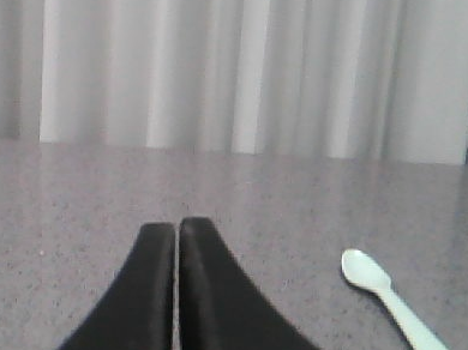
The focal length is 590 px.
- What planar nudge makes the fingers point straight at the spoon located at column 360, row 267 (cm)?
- Correction is 14.9 centimetres right and 21.4 centimetres down.
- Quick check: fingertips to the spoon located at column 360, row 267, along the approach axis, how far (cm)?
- Looks like 28.4 centimetres.
